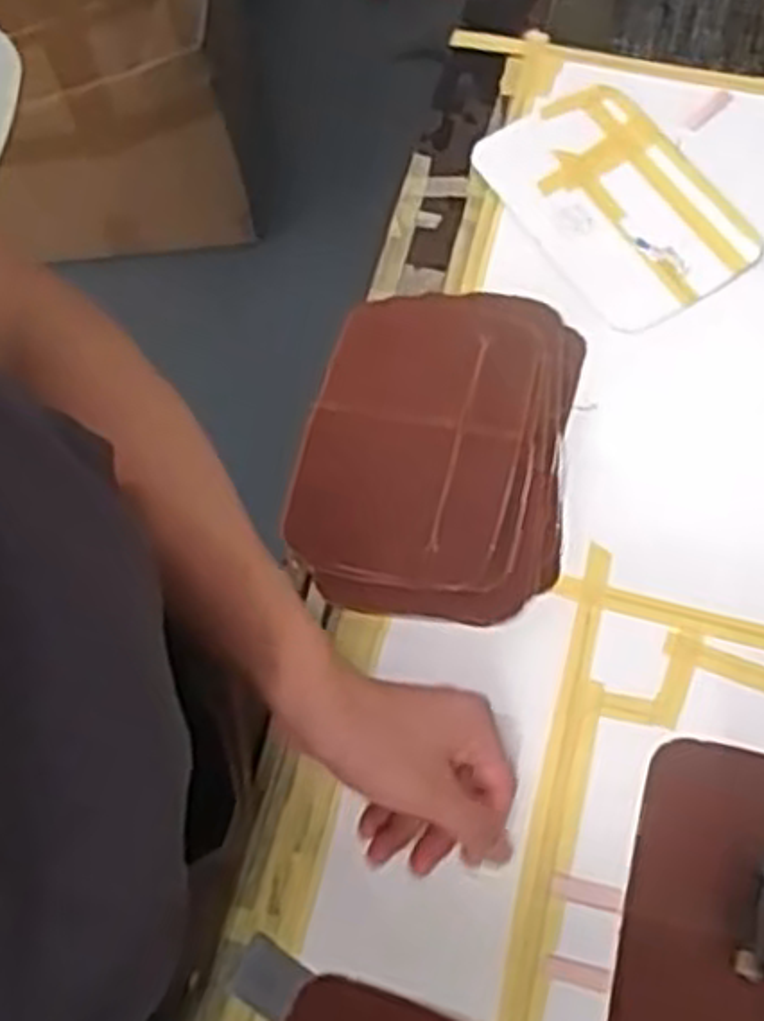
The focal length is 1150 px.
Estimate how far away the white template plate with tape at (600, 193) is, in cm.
84.0
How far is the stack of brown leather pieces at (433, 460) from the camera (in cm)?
73.7
